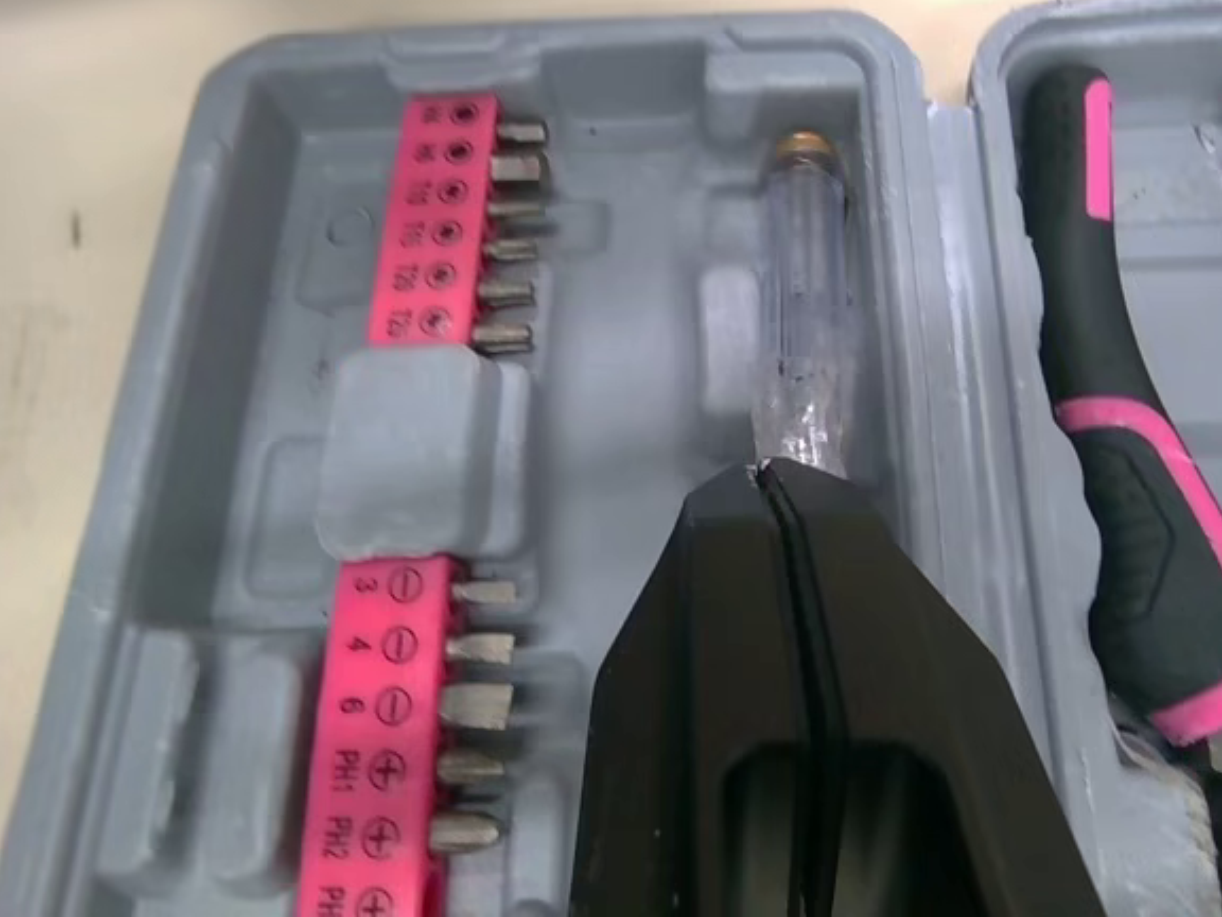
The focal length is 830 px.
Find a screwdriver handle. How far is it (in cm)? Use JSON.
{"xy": [1186, 635], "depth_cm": 10.4}
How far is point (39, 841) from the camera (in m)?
0.101
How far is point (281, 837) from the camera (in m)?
0.106
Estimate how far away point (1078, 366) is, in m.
0.120
